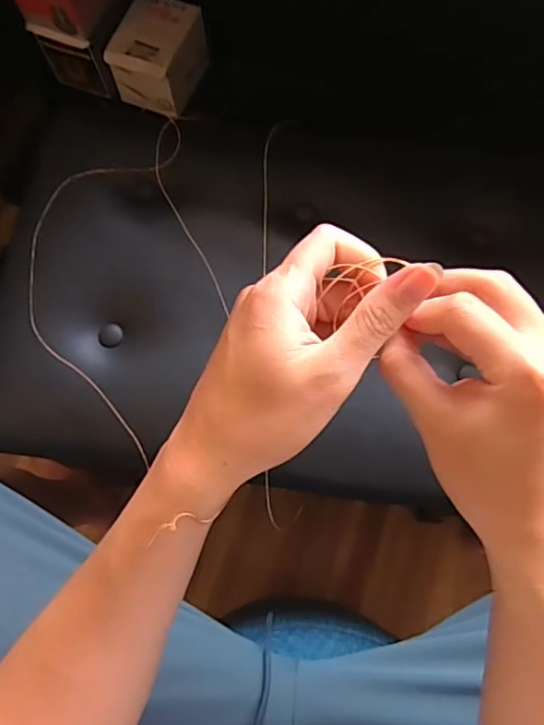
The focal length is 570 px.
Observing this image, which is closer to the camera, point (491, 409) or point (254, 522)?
point (491, 409)

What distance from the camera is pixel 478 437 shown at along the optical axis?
24.2 cm

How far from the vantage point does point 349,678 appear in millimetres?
418

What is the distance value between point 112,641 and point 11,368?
304mm

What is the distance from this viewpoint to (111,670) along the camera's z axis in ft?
0.976

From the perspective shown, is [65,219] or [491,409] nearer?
[491,409]

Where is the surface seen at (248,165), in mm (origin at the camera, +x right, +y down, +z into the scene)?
(-23, -191, 549)

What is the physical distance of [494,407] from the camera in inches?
9.32

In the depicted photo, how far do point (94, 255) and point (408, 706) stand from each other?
43.7 centimetres

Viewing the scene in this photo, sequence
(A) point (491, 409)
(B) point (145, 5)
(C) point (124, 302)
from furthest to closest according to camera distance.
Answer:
1. (B) point (145, 5)
2. (C) point (124, 302)
3. (A) point (491, 409)

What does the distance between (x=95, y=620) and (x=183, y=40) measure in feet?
3.465

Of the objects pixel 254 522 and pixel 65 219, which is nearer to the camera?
pixel 65 219

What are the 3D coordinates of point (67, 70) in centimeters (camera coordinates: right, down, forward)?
(-40.4, -57.7, 111.5)

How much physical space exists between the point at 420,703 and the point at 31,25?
117.5cm

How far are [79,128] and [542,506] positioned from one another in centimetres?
120.8

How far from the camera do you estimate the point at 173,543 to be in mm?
262

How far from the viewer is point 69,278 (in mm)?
500

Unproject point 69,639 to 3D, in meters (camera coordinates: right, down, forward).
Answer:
(-0.101, 0.139, 0.281)

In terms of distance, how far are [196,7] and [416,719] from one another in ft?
3.838

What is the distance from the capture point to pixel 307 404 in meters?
0.239

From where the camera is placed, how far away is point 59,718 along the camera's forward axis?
0.944ft

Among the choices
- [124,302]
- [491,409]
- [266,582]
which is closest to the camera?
[491,409]

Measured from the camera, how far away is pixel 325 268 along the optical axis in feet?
0.851
